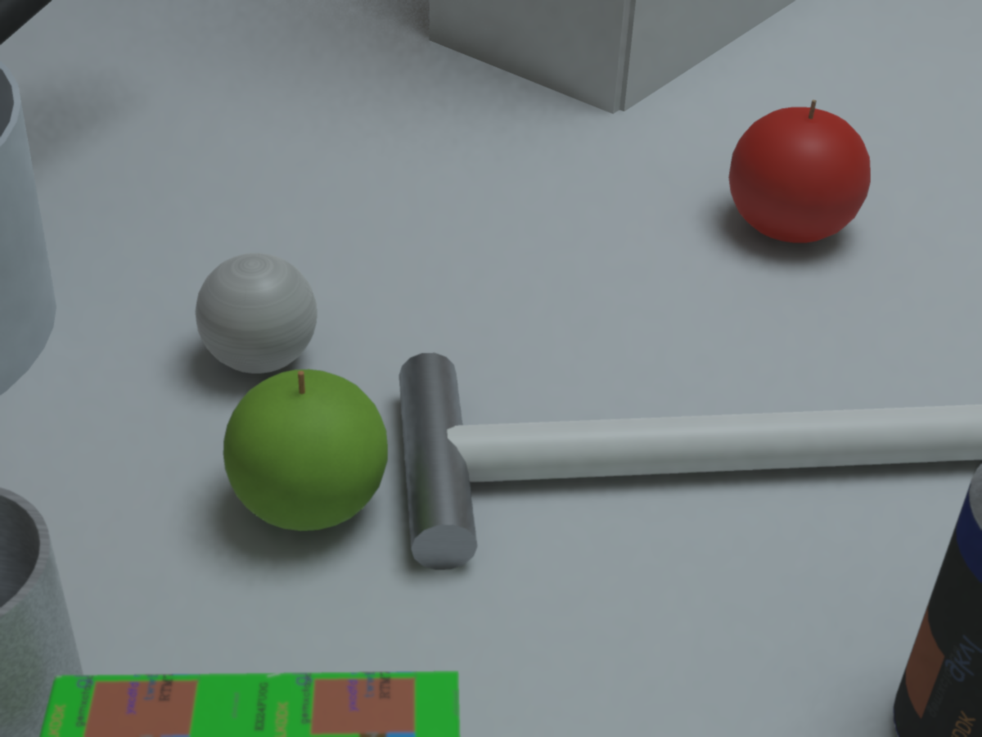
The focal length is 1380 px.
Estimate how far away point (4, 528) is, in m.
0.469
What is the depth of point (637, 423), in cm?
60.5
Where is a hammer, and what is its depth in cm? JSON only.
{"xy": [634, 449], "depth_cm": 59.9}
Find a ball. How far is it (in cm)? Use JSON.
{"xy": [256, 313], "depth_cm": 62.4}
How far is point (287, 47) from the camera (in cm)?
92.6
